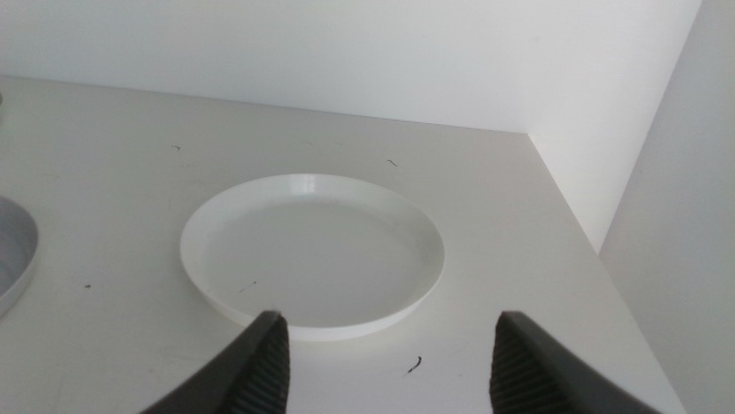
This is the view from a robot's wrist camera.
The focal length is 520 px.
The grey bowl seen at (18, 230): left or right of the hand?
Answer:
left
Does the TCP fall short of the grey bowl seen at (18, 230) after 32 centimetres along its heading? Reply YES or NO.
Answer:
NO
